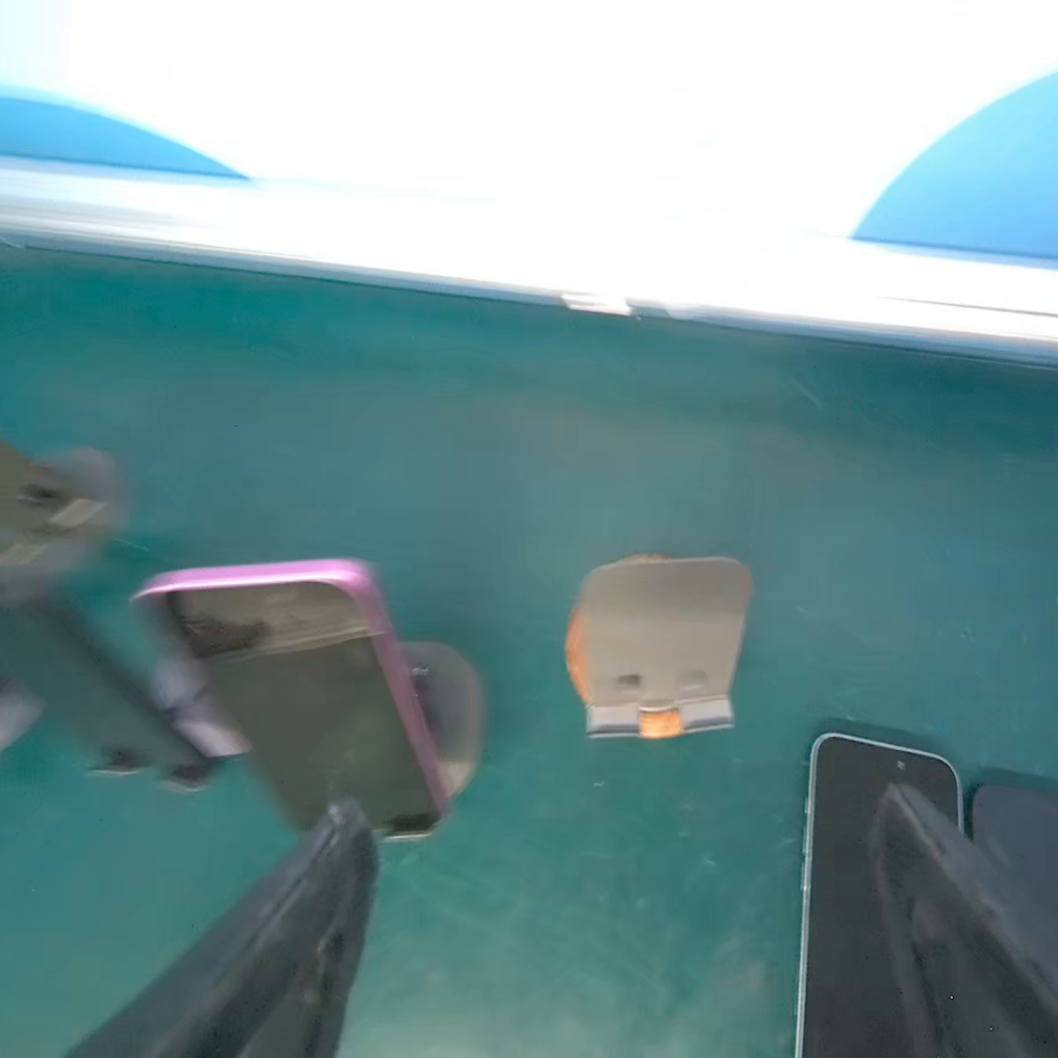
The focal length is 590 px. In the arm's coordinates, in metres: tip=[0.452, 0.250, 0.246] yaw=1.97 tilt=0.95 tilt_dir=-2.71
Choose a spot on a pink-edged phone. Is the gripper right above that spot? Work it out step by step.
Pink-edged phone: pixel (287, 637)
Going straight down, the gripper lands at: (630, 819)
Gap right in the image ≈ -0.112 m
Gap up in the image ≈ 0.053 m
Image right, in the arm's axes = (cos(yaw), sin(yaw)) = (cos(1.97), sin(1.97)) = (-0.389, 0.921)
Image up, in the arm's axes = (-sin(yaw), cos(yaw)) = (-0.921, -0.389)
Move = gap right * image right + gap up * image up = -0.112 * (-0.389, 0.921) + 0.053 * (-0.921, -0.389) = (-0.005, -0.124) m
Goal = tip + move = (0.452, 0.250) + (-0.005, -0.124) = (0.447, 0.126) m
Length of the move = sqrt((-0.005)^2 + (-0.124)^2) = 0.124 m
Lined up (within 0.02 m)? 0.124 >= 0.02, so no
